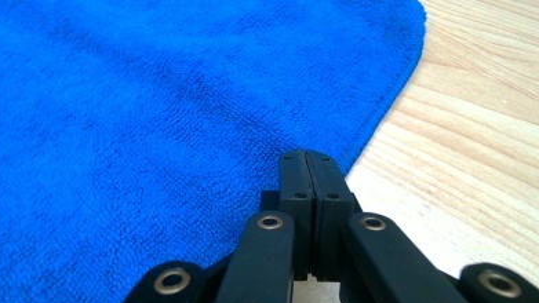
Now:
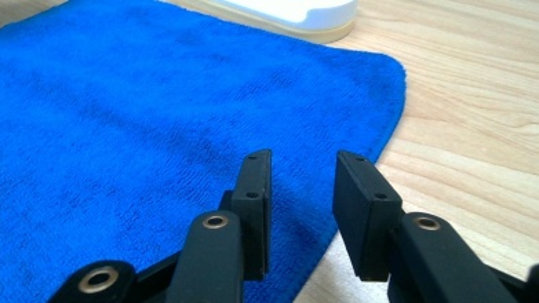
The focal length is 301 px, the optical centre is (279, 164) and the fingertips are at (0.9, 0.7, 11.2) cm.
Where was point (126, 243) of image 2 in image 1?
[104, 181]
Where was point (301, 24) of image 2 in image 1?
out of view
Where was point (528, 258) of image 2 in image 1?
out of view
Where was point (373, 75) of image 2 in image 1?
[390, 16]
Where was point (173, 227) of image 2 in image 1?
[158, 169]
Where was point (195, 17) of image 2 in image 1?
out of view
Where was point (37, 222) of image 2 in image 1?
[2, 155]
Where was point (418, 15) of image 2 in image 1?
out of view
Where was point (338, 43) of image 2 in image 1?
out of view
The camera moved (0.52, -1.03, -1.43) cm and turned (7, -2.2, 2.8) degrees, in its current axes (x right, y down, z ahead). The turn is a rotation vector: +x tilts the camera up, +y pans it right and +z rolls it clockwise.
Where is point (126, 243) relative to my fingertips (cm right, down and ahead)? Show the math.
In image 1: (104, 181)
Lens distortion: small
Corrected for the turn = (104, 181) rotated by (-7, 2.2, -2.8) degrees = (118, 226)
Disparity in y = 226 - 243 = -17 px
Pixels from centre = 226 - 164 = 62 px
Depth = (focal length * move down - pixels from centre * move ahead) / disparity = (301 * (-1.03) - 62 * (-1.43)) / (-17) = (-310.03 - (-88.66)) / (-17) = -221.37 / (-17) = 13.0 cm
Right of the camera = (x - centre x) * depth / focal length = (126 - 279) * 13.0 / 301 = -6.6 cm
Down from the camera = (y - centre y) * depth / focal length = (243 - 164) * 13.0 / 301 = 3.4 cm
Offset = (right, down, depth) - fingertips = (-6.6, 3.4, 13.0) - (0.9, 0.7, 11.2) = (-7.5, 2.7, 1.8) cm
Would closing now pinch that exact spot? no
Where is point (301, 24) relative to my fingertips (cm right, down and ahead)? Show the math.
In image 1: out of view, so can't triangulate
Depth ≈ 20.7 cm
Right of the camera ≈ 1.5 cm
Down from the camera ≈ -9.8 cm
Offset = (right, down, depth) - fingertips = (1.5, -9.8, 20.7) - (0.9, 0.7, 11.2) = (0.6, -10.5, 9.5) cm
Would closing now pinch that exact spot? no
